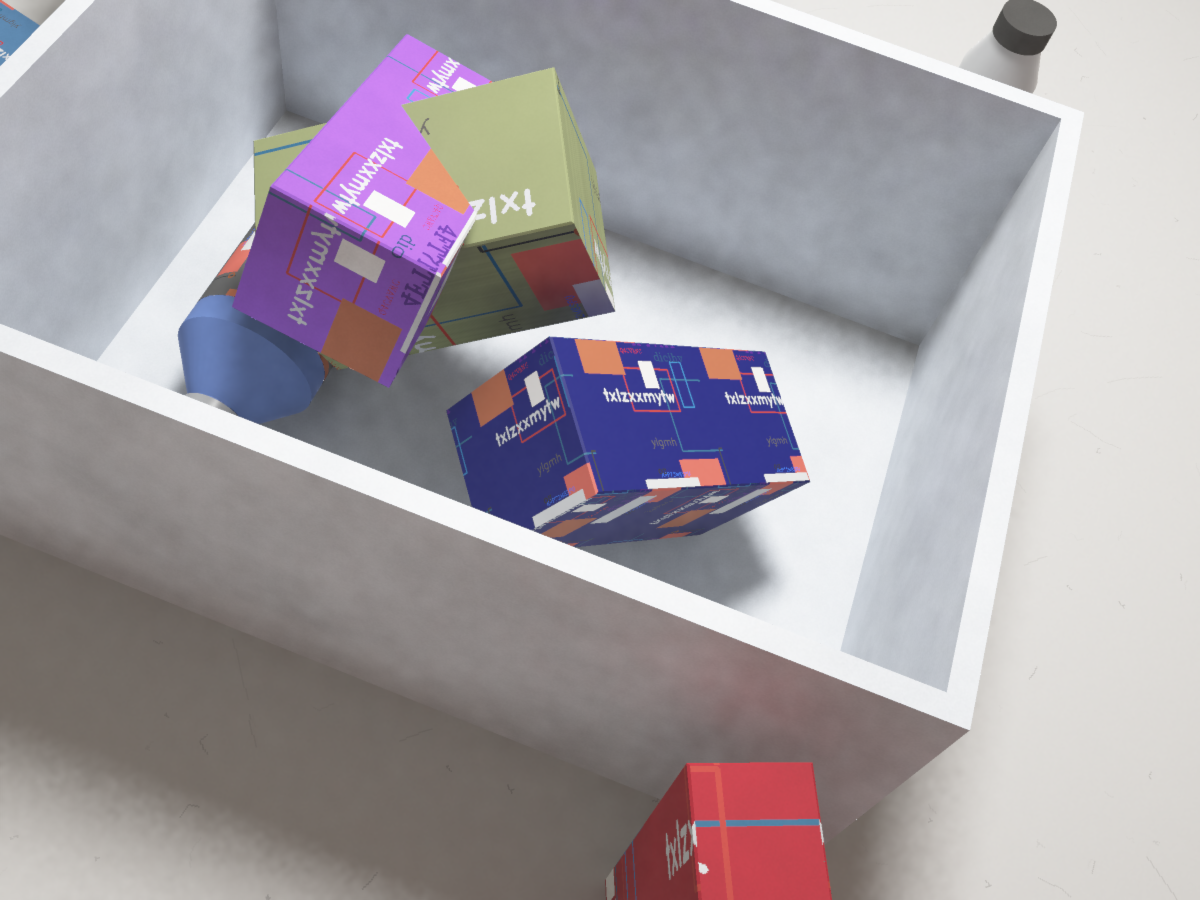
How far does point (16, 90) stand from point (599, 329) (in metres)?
0.30

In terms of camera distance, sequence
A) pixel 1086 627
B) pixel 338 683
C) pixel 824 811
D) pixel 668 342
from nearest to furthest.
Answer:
pixel 824 811
pixel 338 683
pixel 1086 627
pixel 668 342

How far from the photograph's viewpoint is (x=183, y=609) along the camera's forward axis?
1.717 ft

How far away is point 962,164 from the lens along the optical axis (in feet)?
1.82

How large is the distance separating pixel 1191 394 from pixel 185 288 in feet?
1.81

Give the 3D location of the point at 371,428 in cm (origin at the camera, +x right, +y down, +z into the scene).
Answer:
(-11.1, -1.0, 58.1)

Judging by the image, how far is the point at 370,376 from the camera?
18.01 inches

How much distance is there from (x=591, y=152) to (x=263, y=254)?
0.24 m

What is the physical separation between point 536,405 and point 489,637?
0.297ft

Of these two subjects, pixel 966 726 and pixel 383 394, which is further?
pixel 383 394

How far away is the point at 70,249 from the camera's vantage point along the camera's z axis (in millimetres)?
520

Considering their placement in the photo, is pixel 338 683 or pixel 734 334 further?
pixel 734 334

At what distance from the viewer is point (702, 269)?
26.21 inches

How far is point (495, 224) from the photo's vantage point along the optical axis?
449 mm

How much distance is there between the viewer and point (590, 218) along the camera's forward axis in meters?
0.49

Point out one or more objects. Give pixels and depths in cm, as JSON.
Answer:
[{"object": "box", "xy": [363, 223], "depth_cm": 41.9}]

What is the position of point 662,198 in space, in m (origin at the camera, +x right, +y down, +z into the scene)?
(0.033, -0.134, 0.637)

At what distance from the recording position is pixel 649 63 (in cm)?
57.0
